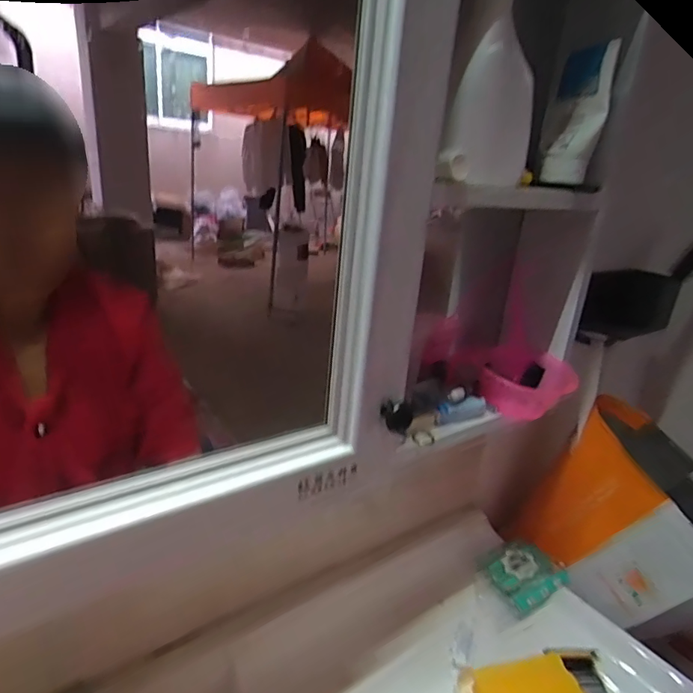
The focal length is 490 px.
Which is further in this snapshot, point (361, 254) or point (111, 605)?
point (111, 605)

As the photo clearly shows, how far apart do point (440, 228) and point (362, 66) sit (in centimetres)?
45.7

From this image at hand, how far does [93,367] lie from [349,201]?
48.4cm

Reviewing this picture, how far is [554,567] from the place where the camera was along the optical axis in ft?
2.382

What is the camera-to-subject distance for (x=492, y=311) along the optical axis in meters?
0.721

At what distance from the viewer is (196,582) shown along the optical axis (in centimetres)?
64.0

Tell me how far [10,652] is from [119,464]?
228 mm

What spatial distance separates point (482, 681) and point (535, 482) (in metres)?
0.311

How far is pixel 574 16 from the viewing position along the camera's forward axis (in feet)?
1.757

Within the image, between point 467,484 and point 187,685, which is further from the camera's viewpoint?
point 467,484

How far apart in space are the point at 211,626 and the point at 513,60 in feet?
2.356

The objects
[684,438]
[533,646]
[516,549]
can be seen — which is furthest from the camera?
[684,438]

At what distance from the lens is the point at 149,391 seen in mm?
705

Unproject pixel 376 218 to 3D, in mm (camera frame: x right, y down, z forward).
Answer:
(22, -91, 350)

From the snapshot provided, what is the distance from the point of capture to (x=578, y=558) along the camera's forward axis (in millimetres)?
743

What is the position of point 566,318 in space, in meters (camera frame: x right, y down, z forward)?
(0.280, -0.036, 0.627)

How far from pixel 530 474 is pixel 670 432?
64.4cm

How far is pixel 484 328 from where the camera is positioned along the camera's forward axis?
2.399 ft

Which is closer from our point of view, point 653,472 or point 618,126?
point 618,126

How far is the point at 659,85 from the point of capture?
0.710 metres

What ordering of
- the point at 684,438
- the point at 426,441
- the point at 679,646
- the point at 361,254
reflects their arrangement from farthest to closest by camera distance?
the point at 684,438
the point at 679,646
the point at 426,441
the point at 361,254

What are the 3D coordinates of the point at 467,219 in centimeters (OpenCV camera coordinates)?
(17.6, -18.4, 71.6)

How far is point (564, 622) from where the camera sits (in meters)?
0.656
